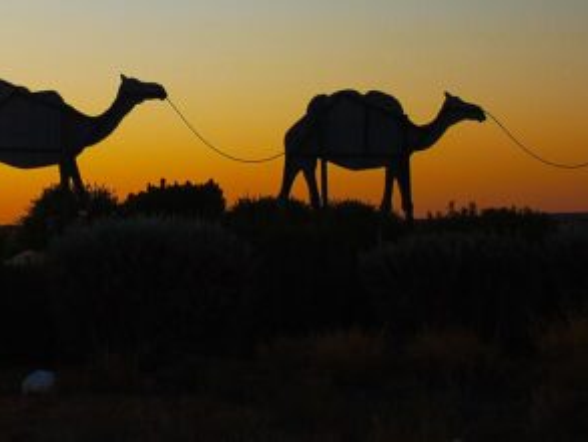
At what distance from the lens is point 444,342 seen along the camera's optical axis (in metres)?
13.8

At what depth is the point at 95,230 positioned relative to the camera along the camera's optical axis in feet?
49.5

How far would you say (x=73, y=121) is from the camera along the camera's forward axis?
23.5 meters

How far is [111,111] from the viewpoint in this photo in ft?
78.4

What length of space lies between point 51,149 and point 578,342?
11969 mm

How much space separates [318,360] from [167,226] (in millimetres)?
2383

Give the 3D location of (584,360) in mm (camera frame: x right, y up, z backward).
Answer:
(2277, -1100, -12055)

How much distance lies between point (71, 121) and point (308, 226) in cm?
652

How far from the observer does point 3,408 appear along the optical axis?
11.5 metres

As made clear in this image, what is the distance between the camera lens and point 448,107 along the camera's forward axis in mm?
27717

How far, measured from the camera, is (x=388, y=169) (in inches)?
1069

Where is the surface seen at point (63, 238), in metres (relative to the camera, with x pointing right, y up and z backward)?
(-2.43, -0.18, -15.57)

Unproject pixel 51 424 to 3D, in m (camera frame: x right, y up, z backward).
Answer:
(-1.72, -1.45, -10.47)

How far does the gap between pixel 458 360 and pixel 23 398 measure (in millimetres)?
3924

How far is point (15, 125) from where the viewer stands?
23.0 meters

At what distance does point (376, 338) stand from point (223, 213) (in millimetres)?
11041

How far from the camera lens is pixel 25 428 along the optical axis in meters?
10.4
